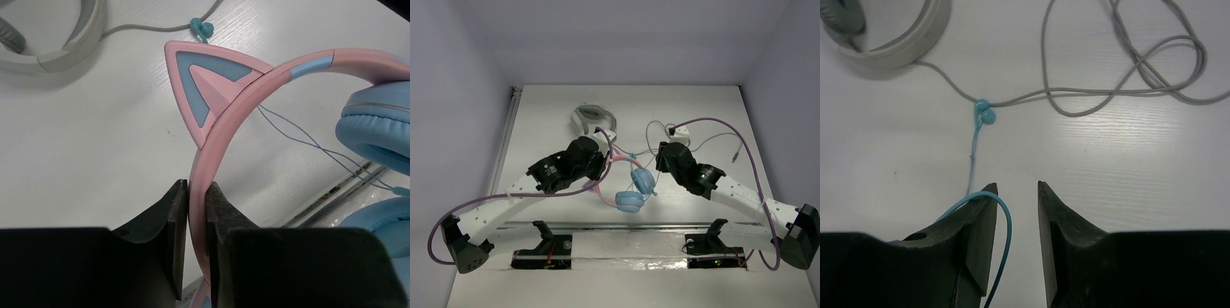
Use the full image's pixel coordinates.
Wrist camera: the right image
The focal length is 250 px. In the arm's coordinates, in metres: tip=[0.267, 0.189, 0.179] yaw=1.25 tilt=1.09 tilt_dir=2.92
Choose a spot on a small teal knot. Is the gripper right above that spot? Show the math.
Small teal knot: at (983, 115)
Where the gripper would land: (1046, 198)
Offset right in the image ≈ -0.076 m
Offset up in the image ≈ 0.104 m
Image right, in the arm's axes = (cos(yaw), sin(yaw)) = (cos(1.25), sin(1.25)) = (0.315, 0.949)
Image up, in the arm's axes = (-sin(yaw), cos(yaw)) = (-0.949, 0.315)
Move = offset right × image right + offset up × image up = -0.076 × (0.315, 0.949) + 0.104 × (-0.949, 0.315) = (-0.123, -0.039) m
Target = tip + move = (0.267, 0.189) + (-0.123, -0.039) = (0.144, 0.150) m
Distance to move = √((-0.123)² + (-0.039)²) = 0.129 m
Lined up (within 0.02 m)? 0.129 ≥ 0.02, so no
